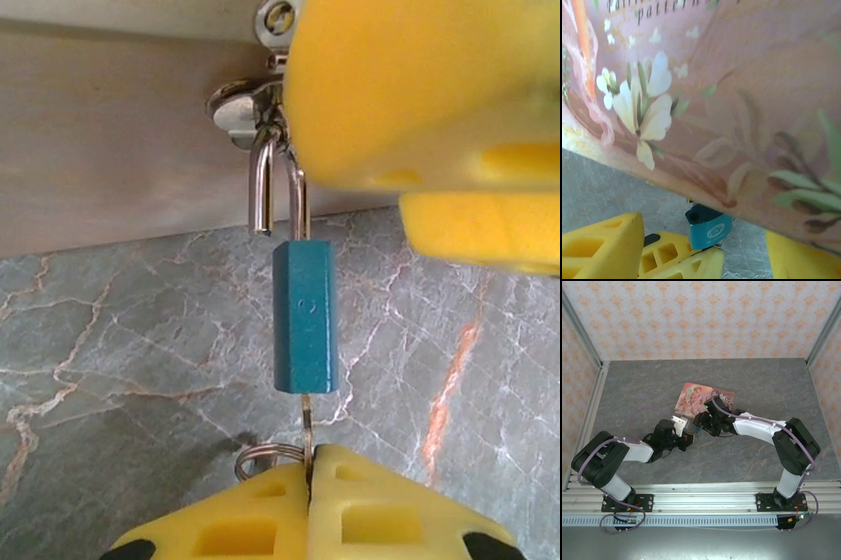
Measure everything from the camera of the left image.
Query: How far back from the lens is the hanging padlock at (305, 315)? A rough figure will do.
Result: About 8 cm
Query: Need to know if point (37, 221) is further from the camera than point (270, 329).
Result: No
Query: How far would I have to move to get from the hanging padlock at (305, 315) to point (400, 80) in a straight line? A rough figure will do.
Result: About 5 cm
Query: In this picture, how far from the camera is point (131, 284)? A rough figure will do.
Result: About 13 cm
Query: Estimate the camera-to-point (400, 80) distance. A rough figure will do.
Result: About 4 cm
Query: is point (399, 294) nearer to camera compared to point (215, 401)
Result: No
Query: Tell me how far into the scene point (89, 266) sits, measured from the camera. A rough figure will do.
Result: About 13 cm
